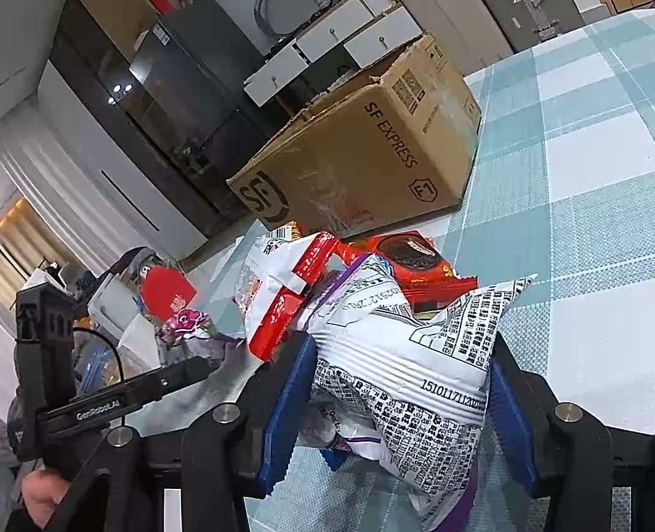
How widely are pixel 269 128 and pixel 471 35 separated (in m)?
1.44

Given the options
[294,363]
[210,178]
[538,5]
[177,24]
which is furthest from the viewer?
[210,178]

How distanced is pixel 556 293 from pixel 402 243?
101 millimetres

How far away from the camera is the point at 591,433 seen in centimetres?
5.8

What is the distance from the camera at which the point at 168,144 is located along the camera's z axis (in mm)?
2970

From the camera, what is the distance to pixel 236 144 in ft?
8.51

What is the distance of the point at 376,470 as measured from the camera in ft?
0.58

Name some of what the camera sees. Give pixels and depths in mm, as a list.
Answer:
- open cardboard box [372, 155]: 278 mm

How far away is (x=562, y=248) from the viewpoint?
184 mm

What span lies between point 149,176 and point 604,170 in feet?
12.36

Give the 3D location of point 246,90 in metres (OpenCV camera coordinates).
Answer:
(-0.555, -1.104, 2.205)

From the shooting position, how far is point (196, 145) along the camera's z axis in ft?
9.09

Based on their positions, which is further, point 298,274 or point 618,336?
point 298,274

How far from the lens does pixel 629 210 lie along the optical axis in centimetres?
16.2

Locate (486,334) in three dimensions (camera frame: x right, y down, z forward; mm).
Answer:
(45, 20, 101)

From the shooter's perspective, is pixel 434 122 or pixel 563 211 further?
pixel 434 122

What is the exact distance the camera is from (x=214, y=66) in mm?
2227

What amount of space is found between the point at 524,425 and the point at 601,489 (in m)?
0.02
